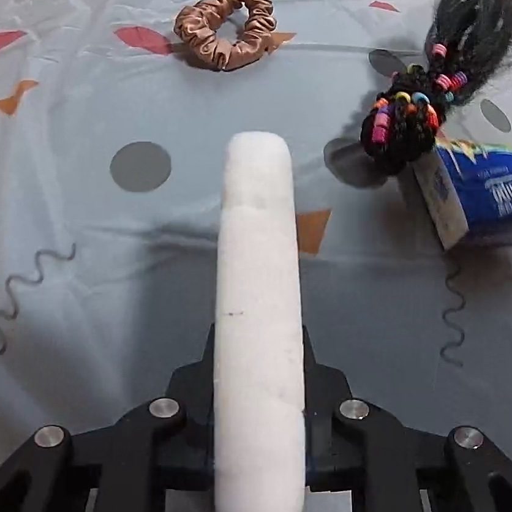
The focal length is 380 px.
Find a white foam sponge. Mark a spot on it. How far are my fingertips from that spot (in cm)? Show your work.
Where the fingertips would meet: at (255, 335), depth ≈ 13.1 cm
White foam sponge: at (258, 300), depth ≈ 7.7 cm
Forward = object depth - fingertip depth = 7.7 - 13.1 = -5.4 cm
Right of the fingertips ≈ 0.1 cm
Down from the fingertips ≈ -2.2 cm
Distance = sqrt(forward^2 + right^2 + down^2) = sqrt((-5.4)^2 + 0.1^2 + (-2.2)^2) = 5.8 cm
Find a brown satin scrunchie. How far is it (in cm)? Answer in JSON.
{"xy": [227, 26], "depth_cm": 21.5}
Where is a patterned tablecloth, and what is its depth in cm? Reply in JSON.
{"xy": [45, 177], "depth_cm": 14.6}
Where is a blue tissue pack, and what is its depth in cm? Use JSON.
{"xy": [486, 202], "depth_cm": 15.1}
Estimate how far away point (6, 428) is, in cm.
9.9
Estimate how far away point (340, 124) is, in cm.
19.3
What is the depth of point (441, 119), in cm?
17.5
